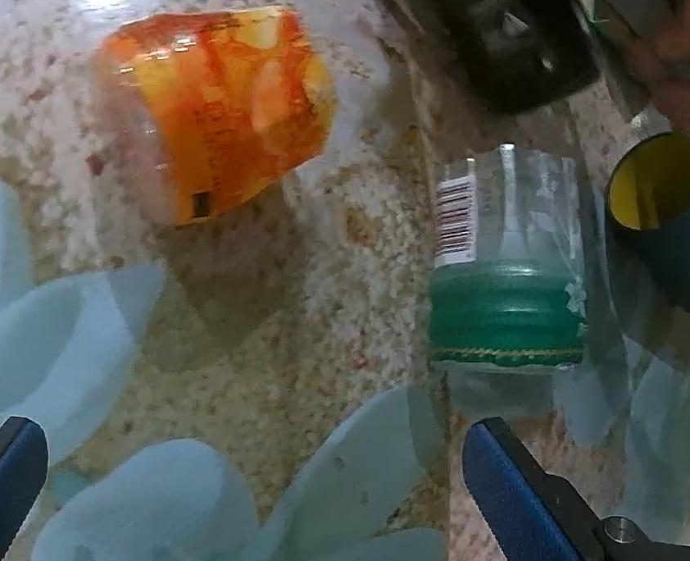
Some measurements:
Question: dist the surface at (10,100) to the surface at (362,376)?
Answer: 17.4 cm.

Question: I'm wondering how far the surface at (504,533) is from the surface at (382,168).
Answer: 15.7 cm.

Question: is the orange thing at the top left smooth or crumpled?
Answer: it looks crumpled.

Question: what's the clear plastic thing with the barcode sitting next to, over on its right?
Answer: it's next to a dark round container with a yellow inside.

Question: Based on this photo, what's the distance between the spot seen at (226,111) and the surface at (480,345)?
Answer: 10.8 cm.

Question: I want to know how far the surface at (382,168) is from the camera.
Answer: 21.2 cm.

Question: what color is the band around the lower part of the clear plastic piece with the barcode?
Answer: the band is green.

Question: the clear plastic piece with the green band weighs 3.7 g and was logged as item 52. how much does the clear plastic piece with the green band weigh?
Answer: it weighs 3.7 g.

